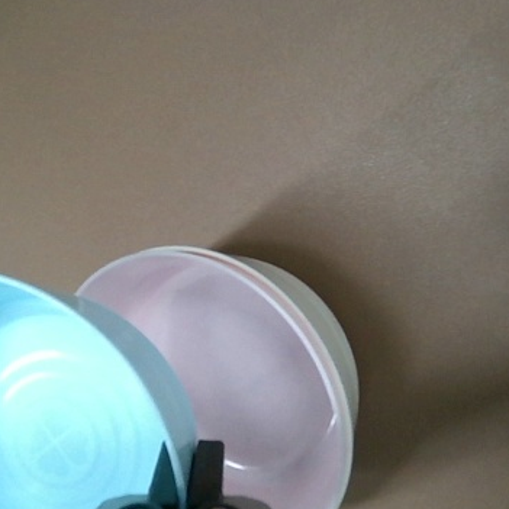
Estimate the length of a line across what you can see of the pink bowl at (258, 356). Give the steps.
Actual span ≈ 11.3 cm
Edge pixels: (163, 246), (346, 490)
Span in the image = √((346 − 163)² + (490 − 246)²) = 305 px
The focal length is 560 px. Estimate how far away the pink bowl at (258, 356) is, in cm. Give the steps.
Depth = focal length × actual span / span in the image = 560 × 11.3 / 305 = 20.7 cm
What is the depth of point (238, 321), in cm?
23.1
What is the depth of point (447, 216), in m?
0.194
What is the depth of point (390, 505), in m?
0.224
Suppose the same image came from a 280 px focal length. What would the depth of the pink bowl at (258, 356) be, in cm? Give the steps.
Depth = focal length × actual span / span in the image = 280 × 11.3 / 305 = 10.4 cm
